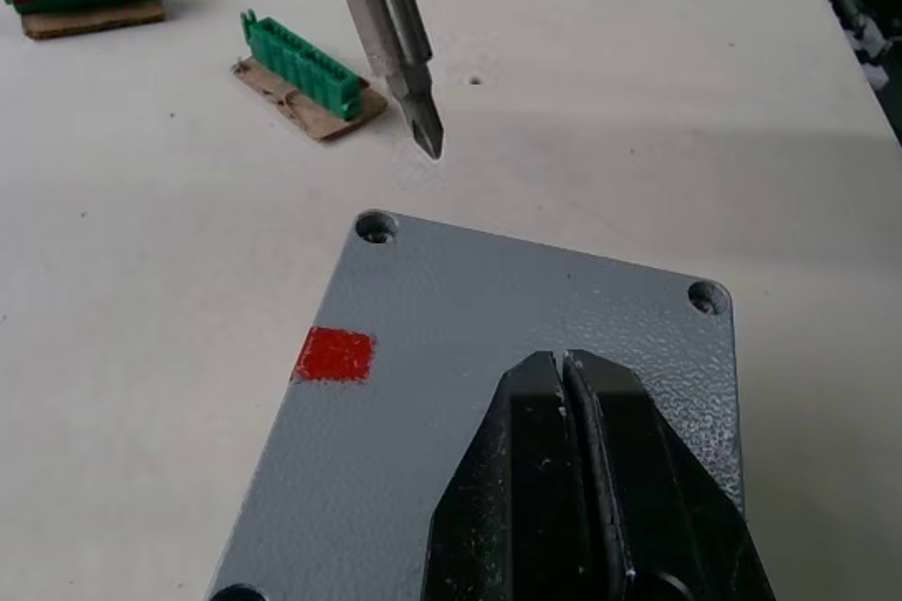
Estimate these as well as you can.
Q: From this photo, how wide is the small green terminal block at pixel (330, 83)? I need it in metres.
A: roughly 0.014 metres
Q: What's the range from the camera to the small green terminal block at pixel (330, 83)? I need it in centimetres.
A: Maybe 20.3 centimetres.
